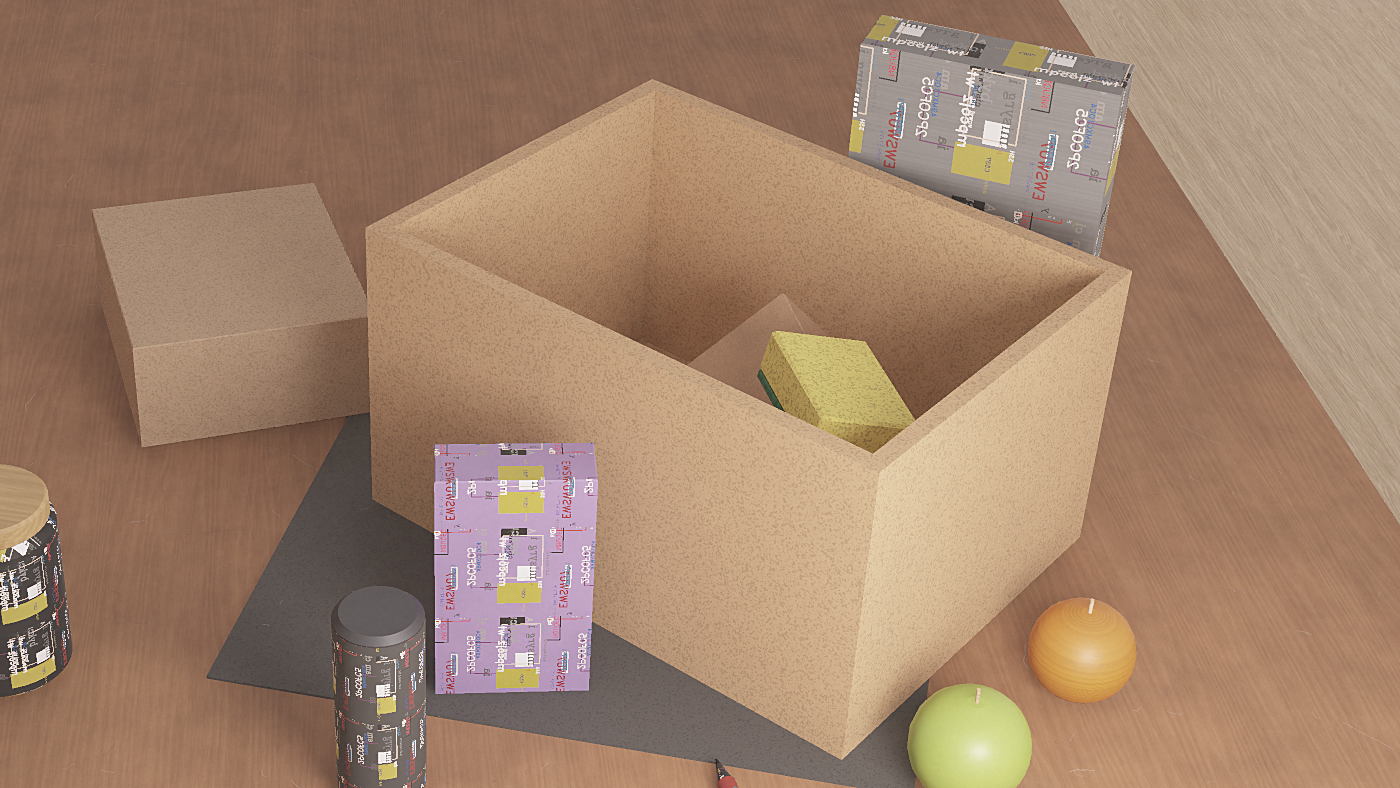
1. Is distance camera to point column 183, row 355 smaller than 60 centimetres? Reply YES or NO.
NO
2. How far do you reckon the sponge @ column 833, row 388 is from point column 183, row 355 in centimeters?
The distance of the sponge @ column 833, row 388 from point column 183, row 355 is about 48 centimetres.
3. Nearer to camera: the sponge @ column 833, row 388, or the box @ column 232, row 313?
Of the box @ column 232, row 313 and the sponge @ column 833, row 388, the one nearer the lens is the sponge.
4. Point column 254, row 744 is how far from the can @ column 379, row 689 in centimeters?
From the can @ column 379, row 689 to point column 254, row 744 it is 14 centimetres.
